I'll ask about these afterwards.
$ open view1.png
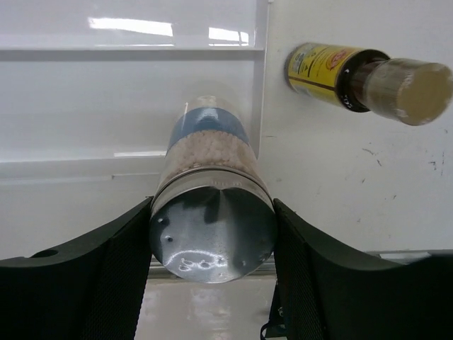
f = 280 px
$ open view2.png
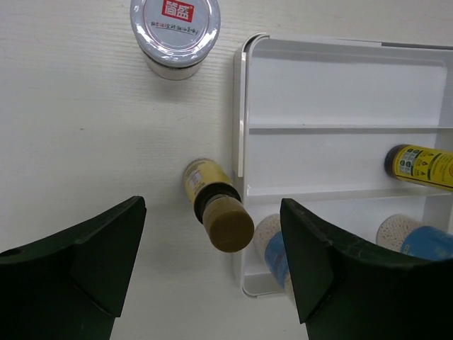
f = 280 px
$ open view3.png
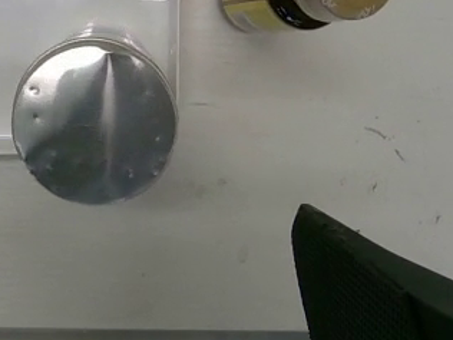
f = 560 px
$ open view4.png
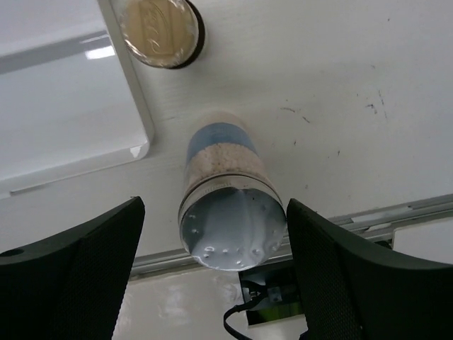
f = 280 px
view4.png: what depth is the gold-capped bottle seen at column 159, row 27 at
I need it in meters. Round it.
0.10
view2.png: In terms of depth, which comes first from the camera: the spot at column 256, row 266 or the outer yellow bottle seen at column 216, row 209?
outer yellow bottle seen at column 216, row 209
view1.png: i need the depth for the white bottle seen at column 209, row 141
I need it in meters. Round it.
0.14
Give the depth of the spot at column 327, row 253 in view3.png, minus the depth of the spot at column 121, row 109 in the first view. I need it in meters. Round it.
-0.13
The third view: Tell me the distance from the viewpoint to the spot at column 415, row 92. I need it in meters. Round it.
0.37
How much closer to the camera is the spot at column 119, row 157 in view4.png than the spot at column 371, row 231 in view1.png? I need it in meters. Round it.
0.08
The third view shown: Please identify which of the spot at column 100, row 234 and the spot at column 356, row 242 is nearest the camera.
spot at column 356, row 242
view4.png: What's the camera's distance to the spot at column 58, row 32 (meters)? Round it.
0.22
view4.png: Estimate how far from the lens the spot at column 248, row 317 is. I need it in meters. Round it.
0.40
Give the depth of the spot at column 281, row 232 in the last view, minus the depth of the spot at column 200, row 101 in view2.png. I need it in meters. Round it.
-0.14
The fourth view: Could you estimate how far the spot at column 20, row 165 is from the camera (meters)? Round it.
0.27
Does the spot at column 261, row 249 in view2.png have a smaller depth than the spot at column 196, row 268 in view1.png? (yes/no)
No.
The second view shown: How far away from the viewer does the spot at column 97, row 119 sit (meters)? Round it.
0.28
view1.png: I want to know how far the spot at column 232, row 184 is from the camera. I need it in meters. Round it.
0.11
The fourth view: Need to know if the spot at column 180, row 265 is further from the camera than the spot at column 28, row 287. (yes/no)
Yes.
